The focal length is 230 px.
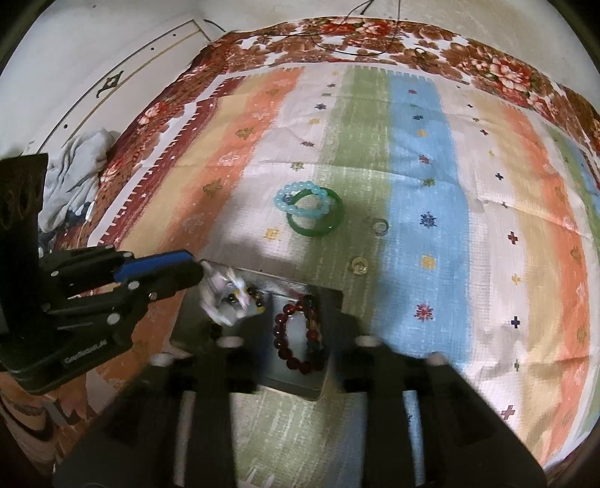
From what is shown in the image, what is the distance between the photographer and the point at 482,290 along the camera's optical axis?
0.205 meters

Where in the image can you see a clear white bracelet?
(224, 296)

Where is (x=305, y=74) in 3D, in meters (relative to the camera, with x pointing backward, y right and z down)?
(-0.481, 0.014, -0.435)

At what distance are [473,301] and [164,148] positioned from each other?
2.122ft

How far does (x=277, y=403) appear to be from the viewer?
0.194 m

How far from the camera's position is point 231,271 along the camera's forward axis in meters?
0.207

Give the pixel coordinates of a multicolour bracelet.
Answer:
(313, 330)

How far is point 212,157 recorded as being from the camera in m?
0.386

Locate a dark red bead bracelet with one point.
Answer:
[288,330]

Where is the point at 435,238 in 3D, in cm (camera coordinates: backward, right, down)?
(-24.8, 16.5, -0.6)

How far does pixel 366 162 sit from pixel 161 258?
293mm

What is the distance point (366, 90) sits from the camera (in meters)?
0.409

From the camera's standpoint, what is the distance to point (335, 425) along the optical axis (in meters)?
0.173

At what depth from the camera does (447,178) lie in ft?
0.924

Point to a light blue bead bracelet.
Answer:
[300,198]

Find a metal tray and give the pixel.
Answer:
(330, 296)

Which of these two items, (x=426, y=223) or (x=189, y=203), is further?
(x=189, y=203)

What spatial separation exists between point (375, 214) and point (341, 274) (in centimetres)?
8.9

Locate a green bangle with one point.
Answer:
(319, 222)

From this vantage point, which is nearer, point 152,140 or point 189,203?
point 189,203

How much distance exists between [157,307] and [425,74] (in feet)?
2.535

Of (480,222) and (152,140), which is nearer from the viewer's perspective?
(480,222)

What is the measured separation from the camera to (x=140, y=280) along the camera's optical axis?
0.351 ft
